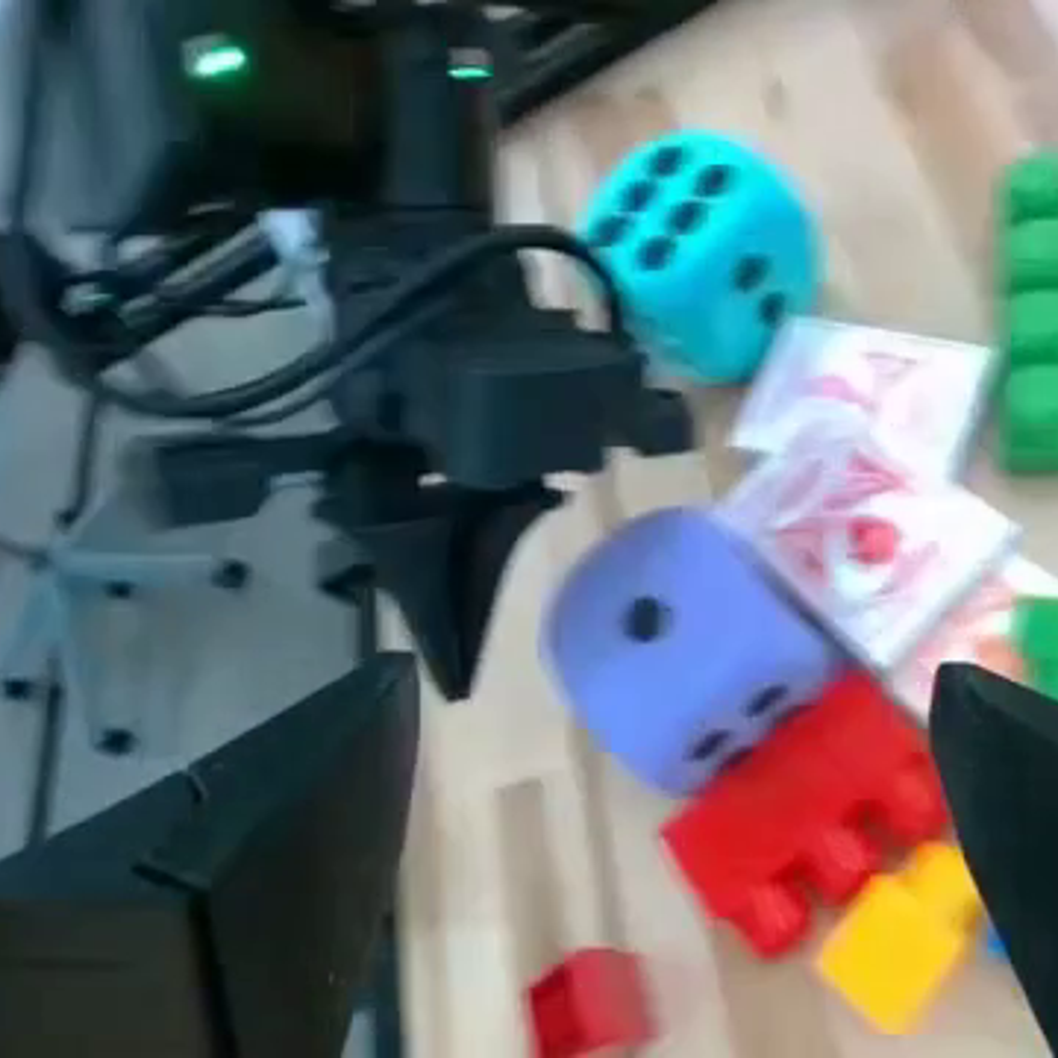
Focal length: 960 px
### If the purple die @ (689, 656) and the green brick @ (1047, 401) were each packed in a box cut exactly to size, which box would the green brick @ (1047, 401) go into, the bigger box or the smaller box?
the smaller box

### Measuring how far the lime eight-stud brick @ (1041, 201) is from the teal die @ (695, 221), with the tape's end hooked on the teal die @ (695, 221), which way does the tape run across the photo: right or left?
right

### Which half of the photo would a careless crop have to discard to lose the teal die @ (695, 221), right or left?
right

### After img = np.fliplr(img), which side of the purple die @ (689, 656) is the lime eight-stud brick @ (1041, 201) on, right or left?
left

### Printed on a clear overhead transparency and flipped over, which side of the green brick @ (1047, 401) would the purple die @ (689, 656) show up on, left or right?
right

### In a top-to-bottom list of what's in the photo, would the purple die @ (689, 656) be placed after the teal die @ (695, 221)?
yes

